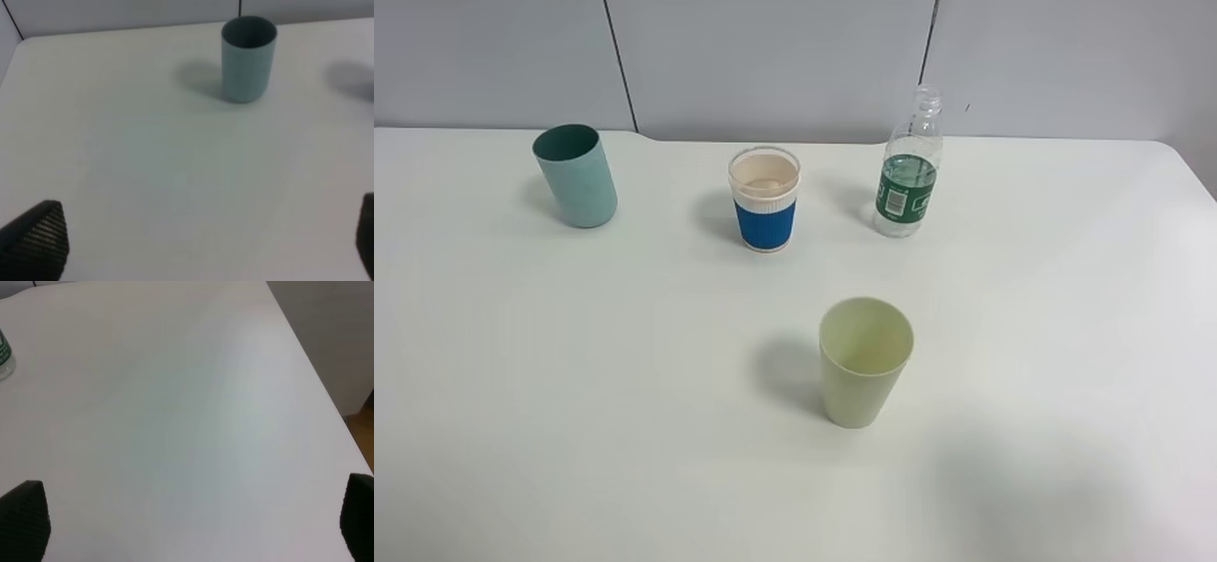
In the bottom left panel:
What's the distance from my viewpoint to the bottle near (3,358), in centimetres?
40.3 centimetres
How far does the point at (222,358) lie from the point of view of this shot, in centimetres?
43.3 centimetres
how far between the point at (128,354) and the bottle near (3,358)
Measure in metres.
0.168 metres
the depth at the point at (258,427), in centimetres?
34.7 centimetres
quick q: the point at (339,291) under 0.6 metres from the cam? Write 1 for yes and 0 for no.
0
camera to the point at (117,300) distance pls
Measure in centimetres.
54.5 centimetres
